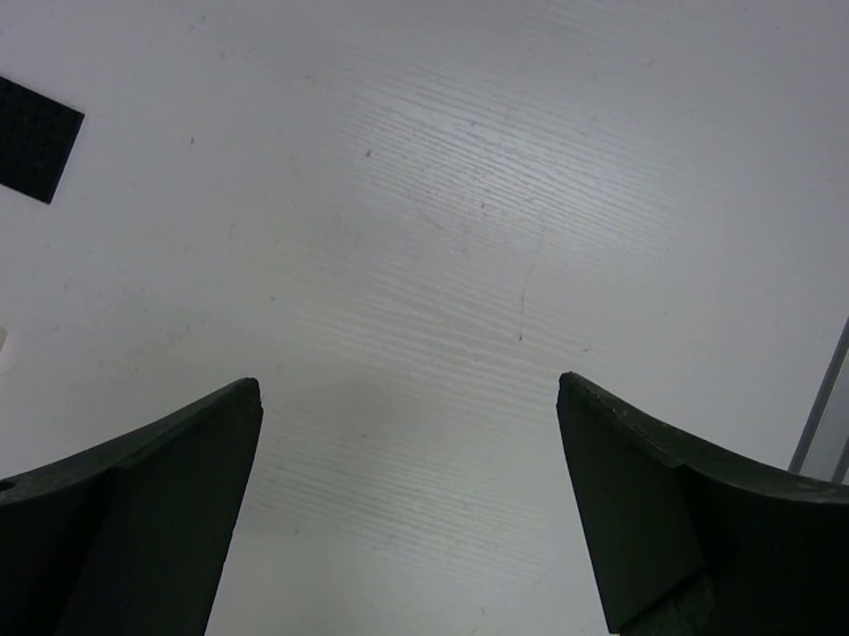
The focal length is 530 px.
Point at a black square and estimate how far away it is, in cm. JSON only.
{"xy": [40, 129], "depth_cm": 25.1}
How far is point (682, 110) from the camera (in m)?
0.273
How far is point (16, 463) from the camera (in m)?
0.267
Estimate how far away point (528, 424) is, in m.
0.284
